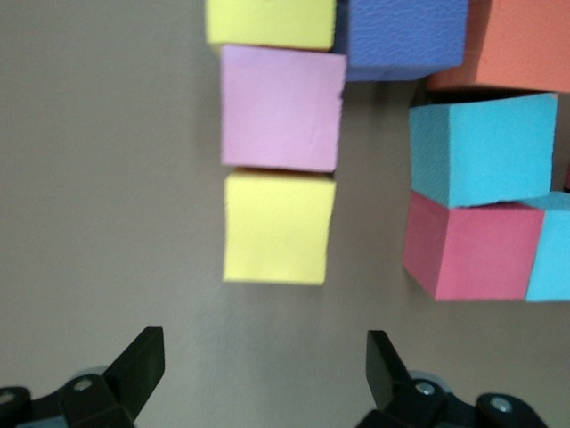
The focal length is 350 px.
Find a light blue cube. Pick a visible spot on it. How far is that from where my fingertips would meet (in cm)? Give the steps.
Where the fingertips would meet: at (266, 348), depth ≈ 16.4 cm
Light blue cube: at (481, 148), depth ≈ 19.3 cm
Forward = object depth − fingertip depth = 19.3 − 16.4 = 2.9 cm
Right of the fingertips ≈ 12.0 cm
Down from the fingertips ≈ -10.1 cm
Straight-line distance = √(forward² + right² + down²) = √(2.9² + 12.0² + (-10.1)²) = 16.0 cm
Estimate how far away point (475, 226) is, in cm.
20.5
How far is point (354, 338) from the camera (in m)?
0.290
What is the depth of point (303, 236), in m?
0.193
